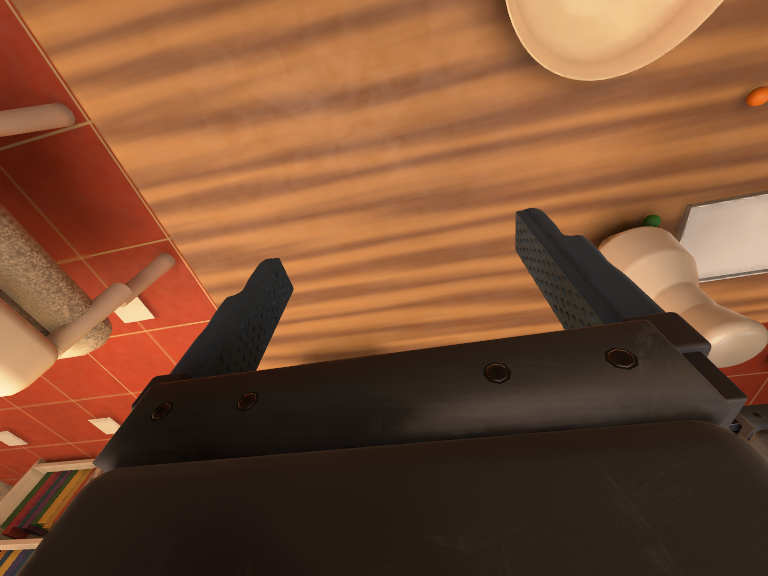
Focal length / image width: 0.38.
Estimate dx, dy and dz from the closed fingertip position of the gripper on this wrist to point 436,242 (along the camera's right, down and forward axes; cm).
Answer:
(7.8, -5.5, 34.7)

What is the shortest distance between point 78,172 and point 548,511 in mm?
1699

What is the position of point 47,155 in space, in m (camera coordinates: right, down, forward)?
(-1.228, -0.484, 1.154)

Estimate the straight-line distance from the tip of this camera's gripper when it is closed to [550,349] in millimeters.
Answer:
100

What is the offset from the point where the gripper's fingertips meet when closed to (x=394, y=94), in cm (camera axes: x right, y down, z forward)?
(0.8, -21.9, 23.4)

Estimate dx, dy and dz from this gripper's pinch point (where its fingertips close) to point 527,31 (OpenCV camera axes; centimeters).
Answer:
(14.3, -24.8, 17.5)

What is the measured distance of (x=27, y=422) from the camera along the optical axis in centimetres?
223.1

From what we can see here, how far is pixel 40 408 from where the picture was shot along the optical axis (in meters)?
2.12

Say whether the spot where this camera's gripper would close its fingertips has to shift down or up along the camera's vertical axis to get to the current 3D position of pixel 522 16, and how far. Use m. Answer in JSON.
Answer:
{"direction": "up", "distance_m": 0.261}

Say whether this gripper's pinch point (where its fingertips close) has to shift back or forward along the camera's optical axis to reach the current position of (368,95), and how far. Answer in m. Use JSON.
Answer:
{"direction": "forward", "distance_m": 0.235}

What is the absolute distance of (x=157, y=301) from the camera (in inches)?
60.49

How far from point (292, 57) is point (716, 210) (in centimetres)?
60.4

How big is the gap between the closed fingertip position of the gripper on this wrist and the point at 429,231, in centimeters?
35.0

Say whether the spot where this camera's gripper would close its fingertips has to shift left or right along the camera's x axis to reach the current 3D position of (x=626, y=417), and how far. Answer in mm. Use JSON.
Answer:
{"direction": "right", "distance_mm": 31}

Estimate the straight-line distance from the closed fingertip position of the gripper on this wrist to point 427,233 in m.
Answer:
0.35

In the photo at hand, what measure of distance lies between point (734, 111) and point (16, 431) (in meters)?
3.87

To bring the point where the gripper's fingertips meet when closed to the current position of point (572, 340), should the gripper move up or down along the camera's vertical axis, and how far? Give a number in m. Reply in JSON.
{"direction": "down", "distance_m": 0.026}

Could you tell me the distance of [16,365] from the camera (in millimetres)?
774

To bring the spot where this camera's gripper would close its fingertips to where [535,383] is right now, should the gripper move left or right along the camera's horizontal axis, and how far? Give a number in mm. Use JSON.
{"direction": "right", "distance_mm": 21}

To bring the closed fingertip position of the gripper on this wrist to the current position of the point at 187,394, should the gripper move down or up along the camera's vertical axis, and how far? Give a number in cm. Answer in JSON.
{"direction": "down", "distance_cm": 4.1}
